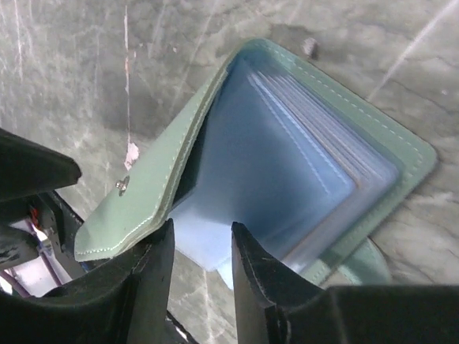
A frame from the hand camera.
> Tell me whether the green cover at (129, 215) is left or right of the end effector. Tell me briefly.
Left!
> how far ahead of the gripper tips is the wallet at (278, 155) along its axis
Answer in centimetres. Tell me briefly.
The wallet at (278, 155) is 1.6cm ahead.
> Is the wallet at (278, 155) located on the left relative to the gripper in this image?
no
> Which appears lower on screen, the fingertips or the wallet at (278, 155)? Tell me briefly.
The fingertips are lower in the image.
